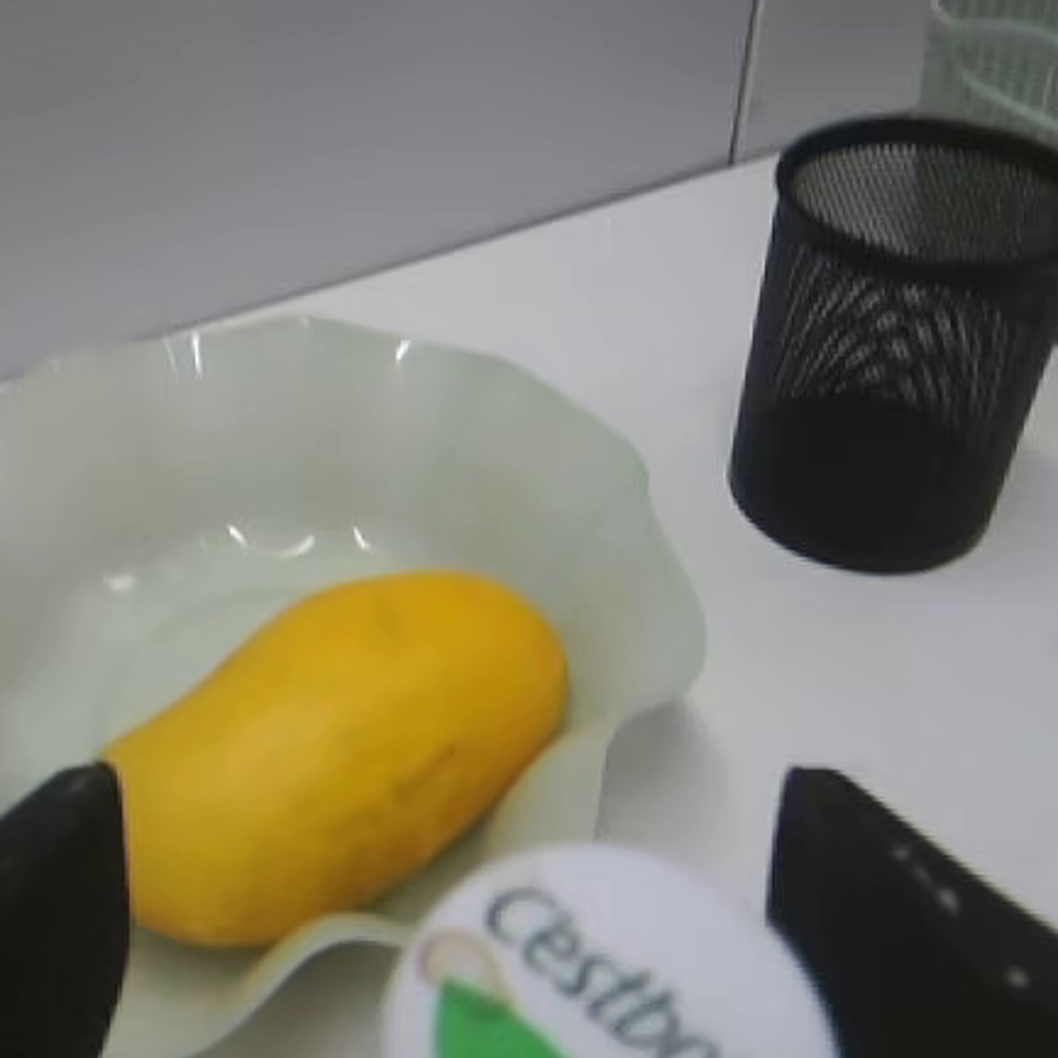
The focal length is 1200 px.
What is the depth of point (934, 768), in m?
0.298
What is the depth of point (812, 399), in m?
0.326
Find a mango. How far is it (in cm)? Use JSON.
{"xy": [384, 707], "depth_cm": 25.3}
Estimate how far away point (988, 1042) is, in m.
0.076
